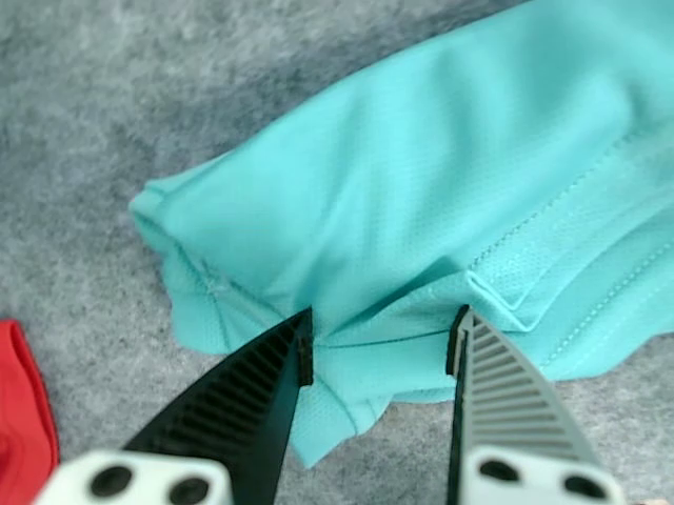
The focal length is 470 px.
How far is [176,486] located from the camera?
71mm

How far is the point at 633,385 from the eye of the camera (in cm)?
16.6

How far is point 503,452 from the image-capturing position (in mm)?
77

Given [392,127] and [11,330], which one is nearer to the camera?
[392,127]

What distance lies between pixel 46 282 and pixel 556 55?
164mm

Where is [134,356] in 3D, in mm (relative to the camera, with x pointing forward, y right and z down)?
(167, -71, 36)

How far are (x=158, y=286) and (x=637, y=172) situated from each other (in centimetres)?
14.3

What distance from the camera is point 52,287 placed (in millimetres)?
158

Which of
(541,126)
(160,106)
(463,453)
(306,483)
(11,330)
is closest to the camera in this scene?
(463,453)

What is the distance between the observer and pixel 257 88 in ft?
0.430

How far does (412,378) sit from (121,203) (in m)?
0.101

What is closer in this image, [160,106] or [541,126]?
[541,126]

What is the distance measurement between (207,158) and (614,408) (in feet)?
0.533

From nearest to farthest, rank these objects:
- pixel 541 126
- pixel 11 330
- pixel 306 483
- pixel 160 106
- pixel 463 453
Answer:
1. pixel 463 453
2. pixel 541 126
3. pixel 160 106
4. pixel 11 330
5. pixel 306 483

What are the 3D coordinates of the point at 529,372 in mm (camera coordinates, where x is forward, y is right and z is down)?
(97, 39, 24)

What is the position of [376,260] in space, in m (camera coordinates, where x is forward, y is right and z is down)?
(0.125, 0.010, 0.002)

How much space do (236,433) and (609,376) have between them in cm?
13.7

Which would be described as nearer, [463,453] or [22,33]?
[463,453]

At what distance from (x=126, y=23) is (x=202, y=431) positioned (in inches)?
4.18

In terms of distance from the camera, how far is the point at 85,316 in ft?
0.532

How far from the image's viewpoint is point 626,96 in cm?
11.2

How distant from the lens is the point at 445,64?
0.116 metres

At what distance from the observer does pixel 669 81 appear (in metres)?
0.111
